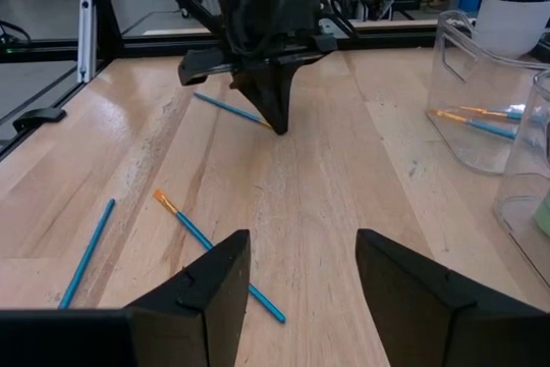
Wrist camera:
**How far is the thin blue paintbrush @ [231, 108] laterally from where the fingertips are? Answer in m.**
left 0.063

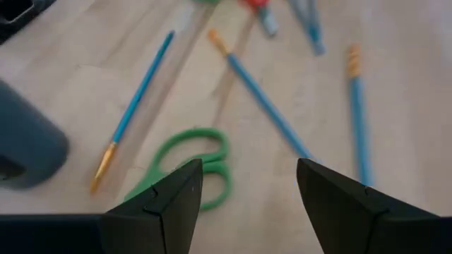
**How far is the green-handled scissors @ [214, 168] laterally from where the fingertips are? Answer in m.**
left 0.019

